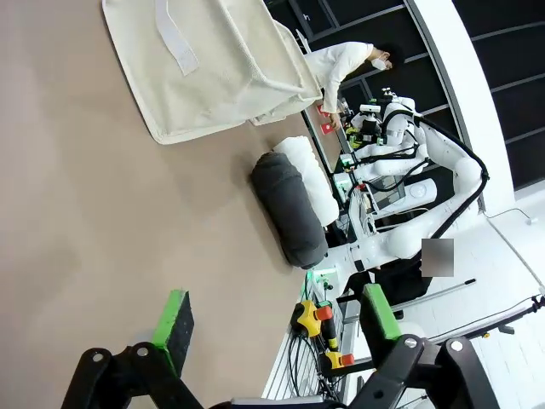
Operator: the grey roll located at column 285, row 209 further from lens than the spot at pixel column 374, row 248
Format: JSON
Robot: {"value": false}
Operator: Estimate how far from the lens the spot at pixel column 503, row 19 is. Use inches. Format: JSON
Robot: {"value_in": 112.7}
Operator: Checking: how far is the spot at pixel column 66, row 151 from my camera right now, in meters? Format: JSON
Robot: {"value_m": 0.204}
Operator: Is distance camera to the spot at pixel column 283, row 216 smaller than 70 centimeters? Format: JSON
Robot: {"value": true}
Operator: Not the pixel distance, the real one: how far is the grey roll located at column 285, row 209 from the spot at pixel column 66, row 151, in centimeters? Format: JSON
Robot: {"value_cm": 35.1}
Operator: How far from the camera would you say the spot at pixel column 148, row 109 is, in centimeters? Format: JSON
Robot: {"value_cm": 30.4}
